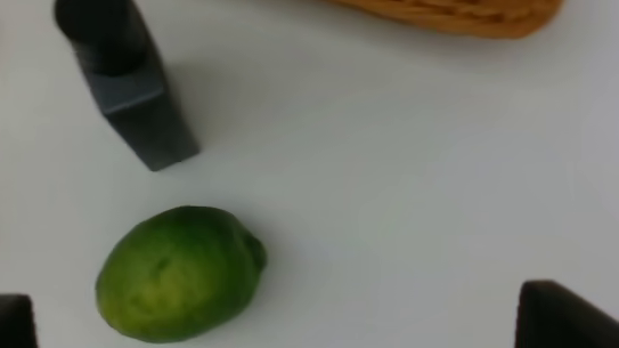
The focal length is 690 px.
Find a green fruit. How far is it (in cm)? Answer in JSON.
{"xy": [179, 272], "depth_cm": 32.3}
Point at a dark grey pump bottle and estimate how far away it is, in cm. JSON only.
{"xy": [117, 63], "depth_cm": 28.7}
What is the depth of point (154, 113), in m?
0.312
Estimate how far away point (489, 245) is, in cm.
39.0
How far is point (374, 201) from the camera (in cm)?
39.8
